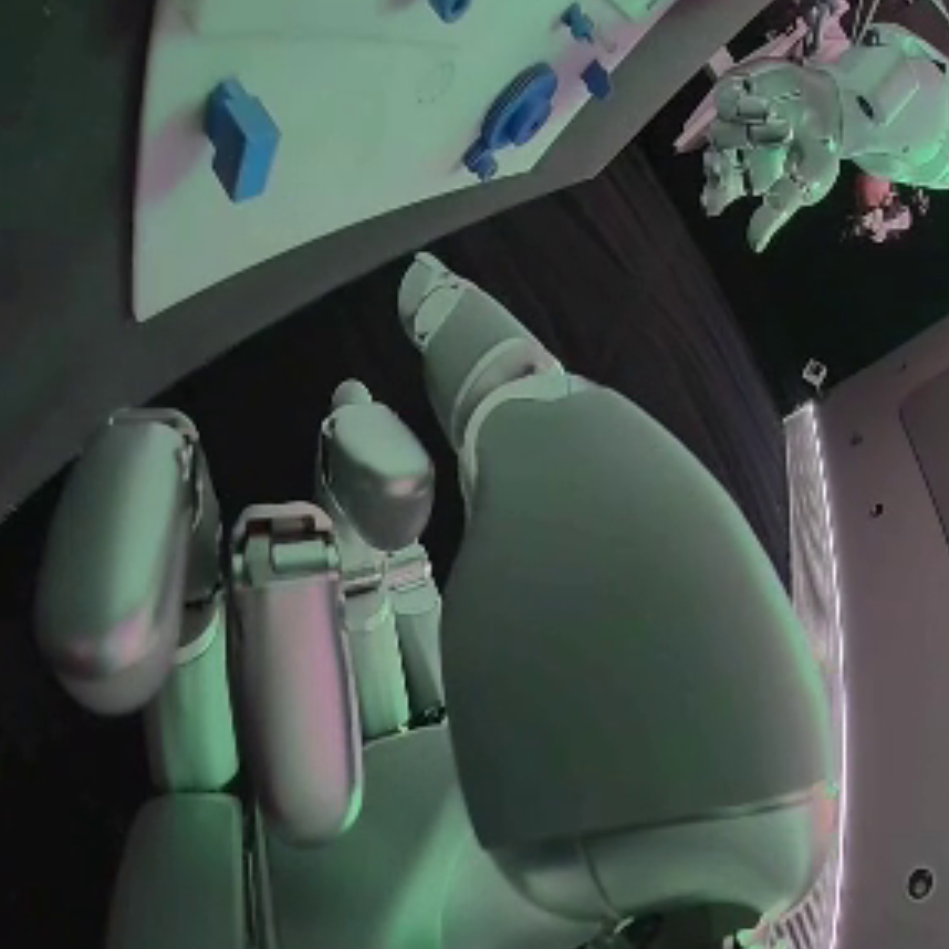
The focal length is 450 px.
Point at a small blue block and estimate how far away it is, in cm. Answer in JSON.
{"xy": [240, 137], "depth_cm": 10.2}
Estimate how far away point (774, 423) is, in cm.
242.2
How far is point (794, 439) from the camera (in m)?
2.444
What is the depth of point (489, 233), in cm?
100.2
